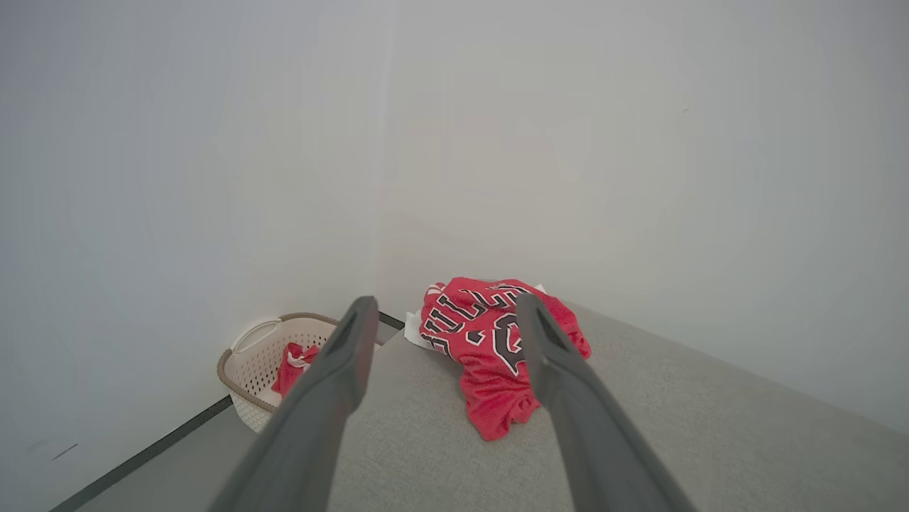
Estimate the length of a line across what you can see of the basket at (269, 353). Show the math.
Real size ≈ 22.8 cm
Endpoints: (234, 403), (300, 312)
Size in pixels = √((300 - 234)² + (403 - 312)²) = 112 px
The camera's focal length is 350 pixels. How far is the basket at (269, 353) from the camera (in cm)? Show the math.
Distance from the camera = focal length · real size / size in pixels = 350 · 22.8 / 112 = 71.2 cm
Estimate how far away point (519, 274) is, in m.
0.772
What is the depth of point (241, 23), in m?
0.499
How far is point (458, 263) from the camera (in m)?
0.838
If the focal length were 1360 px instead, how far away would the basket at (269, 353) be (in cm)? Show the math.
Distance from the camera = focal length · real size / size in pixels = 1360 · 22.8 / 112 = 276.9 cm
